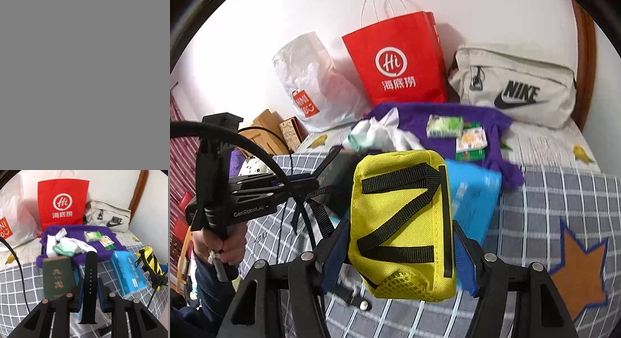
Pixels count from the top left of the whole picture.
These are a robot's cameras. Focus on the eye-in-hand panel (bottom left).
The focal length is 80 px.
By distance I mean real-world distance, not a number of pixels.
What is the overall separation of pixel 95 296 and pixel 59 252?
165 millimetres

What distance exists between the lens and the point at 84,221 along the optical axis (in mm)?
484

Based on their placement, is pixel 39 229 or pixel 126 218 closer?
pixel 39 229

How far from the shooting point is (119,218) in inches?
16.91

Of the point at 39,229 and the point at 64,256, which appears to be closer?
the point at 64,256

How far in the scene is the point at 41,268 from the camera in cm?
22.2

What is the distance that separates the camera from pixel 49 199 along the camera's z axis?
260 millimetres

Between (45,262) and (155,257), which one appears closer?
(155,257)

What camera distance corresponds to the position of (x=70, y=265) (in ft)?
0.649

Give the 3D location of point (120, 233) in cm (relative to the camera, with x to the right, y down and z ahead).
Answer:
(25.1, -14.7, 49.1)

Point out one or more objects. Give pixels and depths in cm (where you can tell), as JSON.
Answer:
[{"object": "mint green band", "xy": [63, 250]}, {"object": "green booklet", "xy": [56, 277], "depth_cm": 16.8}, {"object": "purple towel", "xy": [77, 230], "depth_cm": 39.7}, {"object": "blue tissue pack", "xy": [129, 272], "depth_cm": 20.9}, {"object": "small orange sachet", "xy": [106, 241], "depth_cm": 36.4}, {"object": "red paper bag", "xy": [63, 203], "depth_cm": 30.0}]

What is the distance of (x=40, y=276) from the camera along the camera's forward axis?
21.6 cm

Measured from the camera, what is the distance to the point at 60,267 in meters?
0.188

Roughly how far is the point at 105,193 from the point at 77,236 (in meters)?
0.390

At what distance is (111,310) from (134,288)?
0.167 m

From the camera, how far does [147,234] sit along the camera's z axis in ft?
1.680

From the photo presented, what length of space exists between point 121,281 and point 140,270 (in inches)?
3.30

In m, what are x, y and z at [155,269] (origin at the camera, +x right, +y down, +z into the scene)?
(0.157, 0.031, 0.119)
